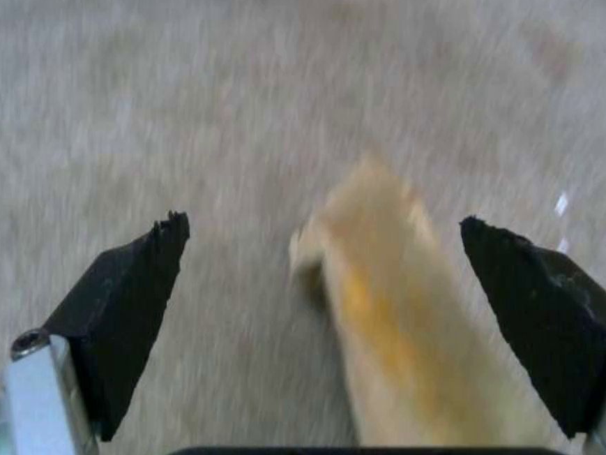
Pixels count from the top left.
<question>Give the depth of the surface at (544, 127) relative to the camera. Give it in centimeters. Roughly is fine. Say it as you would aloud.</question>
<answer>thirty-three centimetres</answer>
<question>Which sits in front relative to the camera, the surface at (392, 278) or the surface at (231, 109)?</question>
<answer>the surface at (392, 278)</answer>
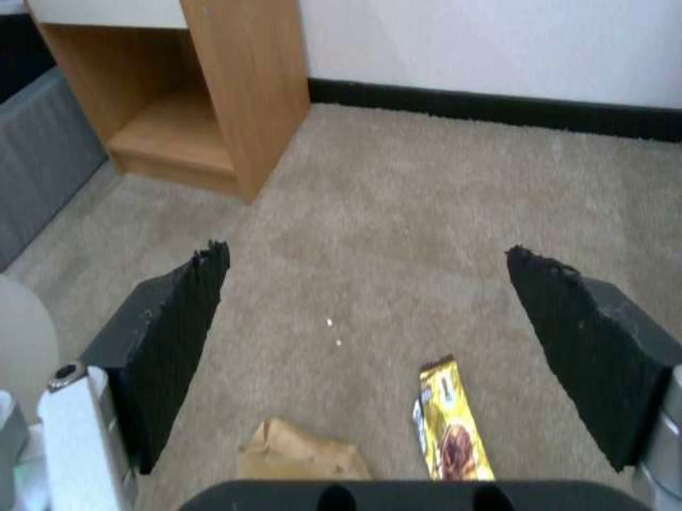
<question>Give the depth of the surface at (579, 183) relative to the camera. Give it in centimeters. Roughly is fine. Say it as you would aloud.</question>
<answer>sixty-five centimetres</answer>
<question>Which sits in front relative to the camera, the tan paper scrap at pixel (298, 450) or the wooden nightstand at pixel (213, 93)?</question>
<answer>the tan paper scrap</answer>
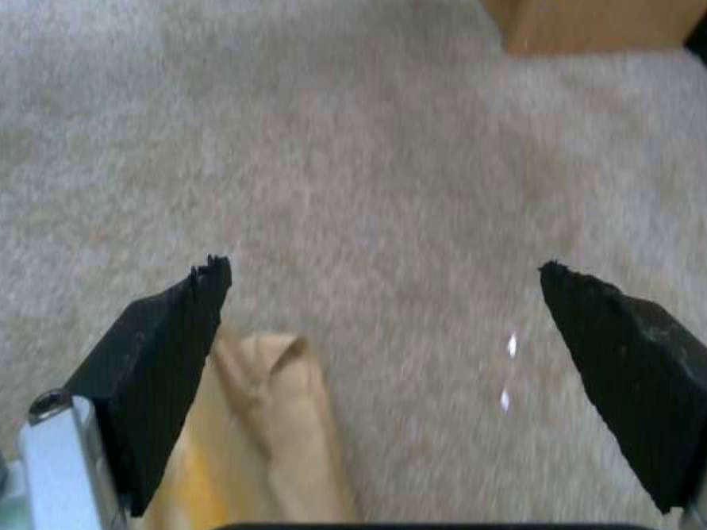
<question>Give the depth of the surface at (61, 440) relative to the camera. Give it in centimeters. Roughly is fine. Say it as you would aloud.</question>
<answer>six centimetres</answer>
<question>Which sits in front relative to the camera, the carpet at pixel (388, 145) or the tan paper scrap at pixel (271, 431)?</question>
<answer>the tan paper scrap</answer>
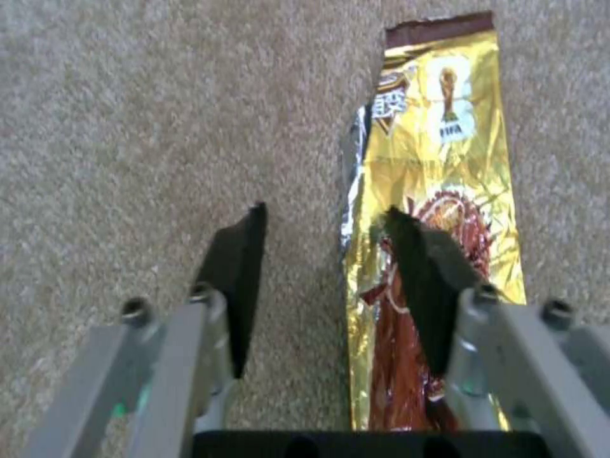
<question>Give the depth of the carpet at pixel (127, 114) relative to the camera. Give it in centimeters. Roughly is fine. Say it as you would aloud.</question>
<answer>fifteen centimetres</answer>
<question>Which sits in front relative to the camera, the surface at (316, 292) or the surface at (546, 52)?</question>
<answer>the surface at (316, 292)</answer>
